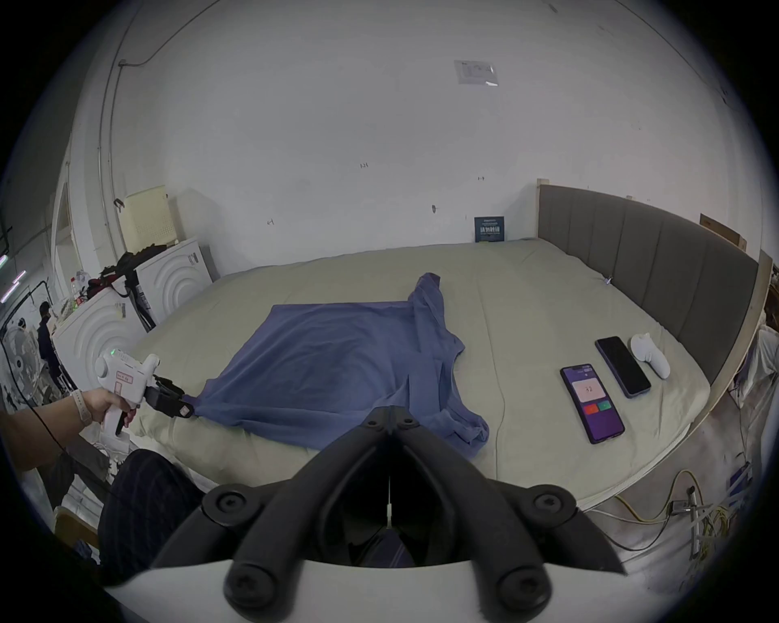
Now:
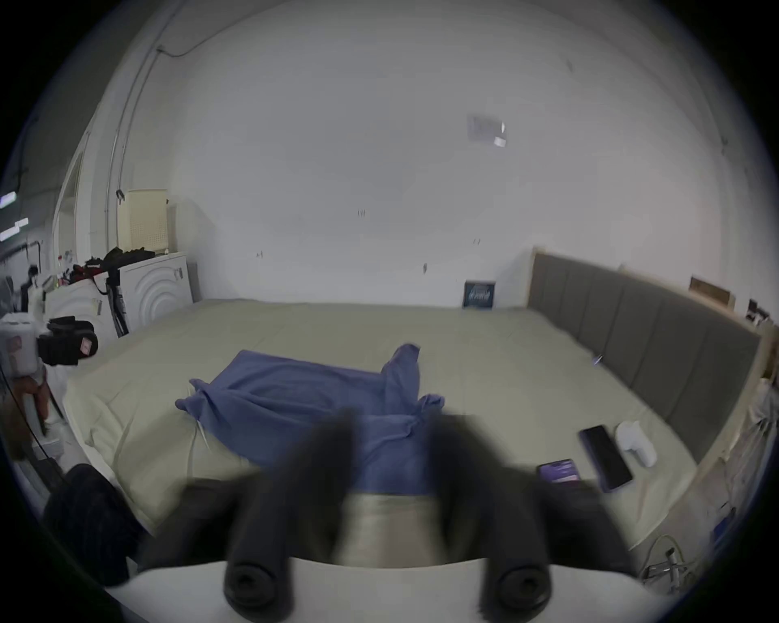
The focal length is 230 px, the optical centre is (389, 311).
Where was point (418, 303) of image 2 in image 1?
[432, 243]
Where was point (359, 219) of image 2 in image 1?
[363, 170]
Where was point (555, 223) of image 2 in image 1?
[557, 156]
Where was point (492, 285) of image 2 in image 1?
[501, 219]
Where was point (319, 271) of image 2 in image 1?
[331, 226]
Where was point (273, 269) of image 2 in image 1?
[285, 233]
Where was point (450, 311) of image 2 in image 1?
[464, 246]
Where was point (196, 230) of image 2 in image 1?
[201, 214]
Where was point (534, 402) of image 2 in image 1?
[550, 316]
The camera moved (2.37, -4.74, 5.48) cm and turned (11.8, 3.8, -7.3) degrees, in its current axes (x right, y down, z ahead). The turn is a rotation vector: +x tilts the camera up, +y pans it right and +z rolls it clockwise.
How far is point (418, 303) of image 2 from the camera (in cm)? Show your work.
Same point in image 1: (432, 243)
Lens distortion: small
Corrected for the turn = (432, 243) rotated by (-11.8, -3.8, 7.3) degrees = (420, 297)
Disparity in y = 297 - 303 = -6 px, too small to triangulate
Depth ≈ 126.0 cm
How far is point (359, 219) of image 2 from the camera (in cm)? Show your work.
Same point in image 1: (363, 170)
Lens distortion: too large to triangulate
Depth ≈ 114.4 cm
